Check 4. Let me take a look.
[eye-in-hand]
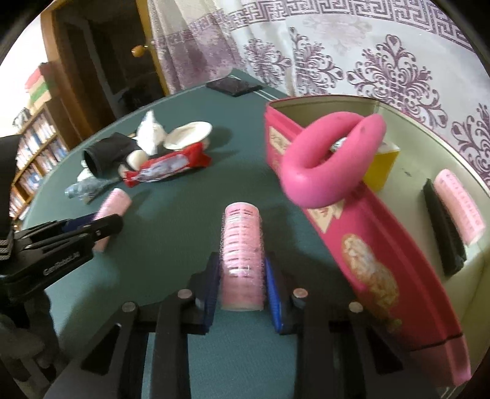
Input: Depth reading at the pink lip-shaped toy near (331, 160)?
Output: roughly 6.2 centimeters
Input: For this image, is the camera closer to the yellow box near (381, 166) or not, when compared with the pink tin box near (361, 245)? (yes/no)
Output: no
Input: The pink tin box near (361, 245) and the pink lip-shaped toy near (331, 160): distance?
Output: roughly 4.8 centimeters
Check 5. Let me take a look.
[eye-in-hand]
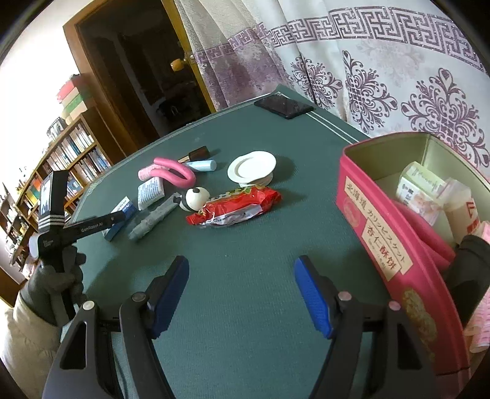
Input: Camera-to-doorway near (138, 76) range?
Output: roughly 204.0 centimeters
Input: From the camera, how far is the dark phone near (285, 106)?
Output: roughly 38.9 centimeters
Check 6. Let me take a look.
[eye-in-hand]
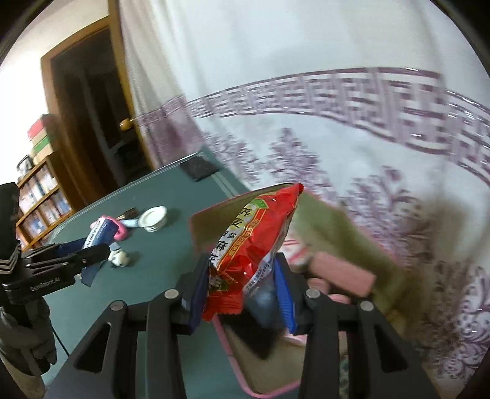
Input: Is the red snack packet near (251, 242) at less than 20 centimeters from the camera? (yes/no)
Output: yes
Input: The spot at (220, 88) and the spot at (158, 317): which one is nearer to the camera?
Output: the spot at (158, 317)
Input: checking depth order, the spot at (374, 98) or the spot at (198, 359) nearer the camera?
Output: the spot at (374, 98)
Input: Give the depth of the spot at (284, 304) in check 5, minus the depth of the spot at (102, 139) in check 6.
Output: -201.5 centimeters
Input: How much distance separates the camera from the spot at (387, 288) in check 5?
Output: roughly 10.5 centimeters
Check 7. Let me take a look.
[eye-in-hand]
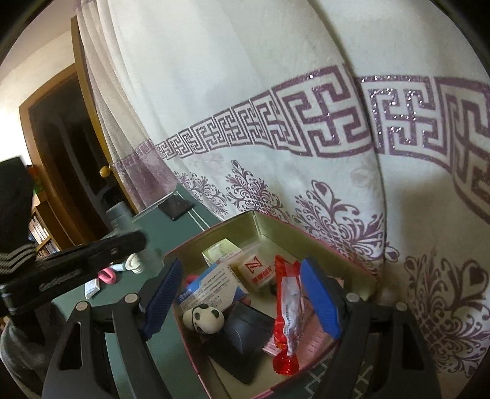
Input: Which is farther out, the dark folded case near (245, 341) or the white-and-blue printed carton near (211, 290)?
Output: the white-and-blue printed carton
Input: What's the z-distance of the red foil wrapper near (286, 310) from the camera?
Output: roughly 13.9 centimeters
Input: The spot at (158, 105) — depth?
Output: roughly 30.5 centimeters
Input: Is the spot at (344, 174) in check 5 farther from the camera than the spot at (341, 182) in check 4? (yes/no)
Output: yes
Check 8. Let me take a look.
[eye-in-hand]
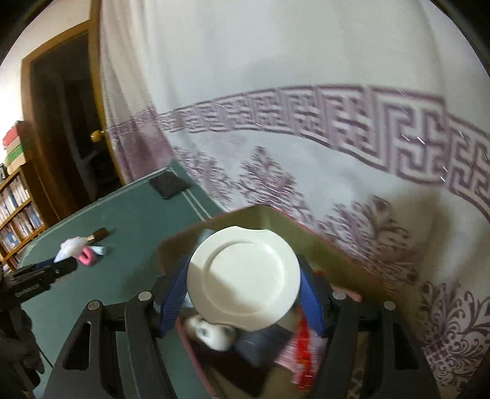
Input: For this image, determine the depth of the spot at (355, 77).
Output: roughly 7.3 centimeters
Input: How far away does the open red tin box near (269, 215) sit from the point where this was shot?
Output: roughly 29.0 centimeters
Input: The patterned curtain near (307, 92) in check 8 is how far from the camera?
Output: roughly 12.5 centimeters
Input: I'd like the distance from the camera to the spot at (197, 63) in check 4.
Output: roughly 50.0 centimeters
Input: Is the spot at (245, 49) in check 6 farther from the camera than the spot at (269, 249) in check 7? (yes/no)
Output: no
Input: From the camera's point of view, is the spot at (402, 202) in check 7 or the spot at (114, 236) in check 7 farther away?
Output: the spot at (114, 236) in check 7
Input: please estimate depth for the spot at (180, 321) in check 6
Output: roughly 6.4 centimeters
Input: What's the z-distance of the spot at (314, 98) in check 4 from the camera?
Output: roughly 15.8 centimeters
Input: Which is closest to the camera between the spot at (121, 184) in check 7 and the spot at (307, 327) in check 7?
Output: the spot at (307, 327) in check 7
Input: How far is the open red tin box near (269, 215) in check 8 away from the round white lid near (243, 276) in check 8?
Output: roughly 19.8 centimeters
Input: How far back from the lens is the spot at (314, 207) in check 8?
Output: roughly 19.3 centimeters
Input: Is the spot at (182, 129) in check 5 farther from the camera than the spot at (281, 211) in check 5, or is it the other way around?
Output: the spot at (182, 129) in check 5
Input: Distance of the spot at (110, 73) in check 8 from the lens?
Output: roughly 43.9 centimeters
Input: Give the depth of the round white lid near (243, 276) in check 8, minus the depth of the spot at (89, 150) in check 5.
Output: -94.2 centimeters
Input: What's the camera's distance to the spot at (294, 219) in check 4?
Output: roughly 14.5 centimeters
